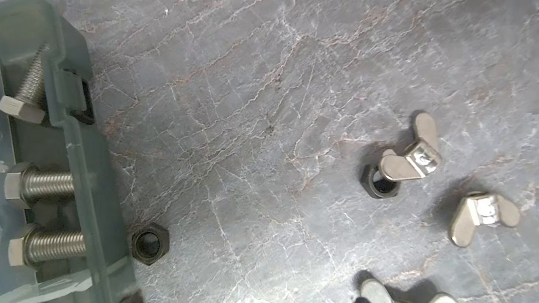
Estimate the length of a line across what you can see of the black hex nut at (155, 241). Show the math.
Real size ≈ 2.5 cm
Edge pixels: (131, 253), (169, 235)
Size in the image = √((169 − 131)² + (253 − 235)²) = 42 px
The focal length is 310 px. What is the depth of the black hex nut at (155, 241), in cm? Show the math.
Distance = focal length × real size ÷ size in the image = 310 × 2.5 ÷ 42 = 18.5 cm
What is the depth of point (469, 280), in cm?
19.4
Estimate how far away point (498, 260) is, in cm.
19.5
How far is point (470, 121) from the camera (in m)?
0.206
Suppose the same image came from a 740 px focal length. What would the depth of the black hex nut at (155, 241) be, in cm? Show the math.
Distance = focal length × real size ÷ size in the image = 740 × 2.5 ÷ 42 = 44.0 cm
